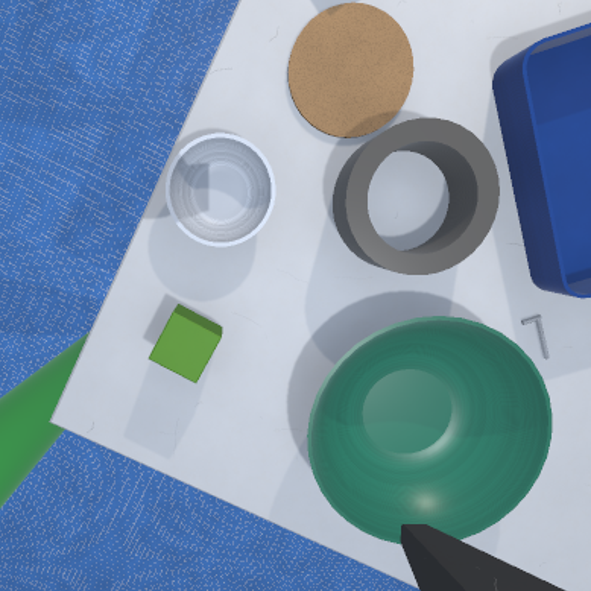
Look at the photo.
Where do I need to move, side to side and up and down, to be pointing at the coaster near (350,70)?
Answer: 104mm right / 178mm up.
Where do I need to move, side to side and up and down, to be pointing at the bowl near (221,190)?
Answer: 9mm right / 93mm up.
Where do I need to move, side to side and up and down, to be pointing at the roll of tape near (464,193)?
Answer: 185mm right / 89mm up.
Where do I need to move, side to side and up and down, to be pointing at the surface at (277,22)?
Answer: 50mm right / 213mm up.
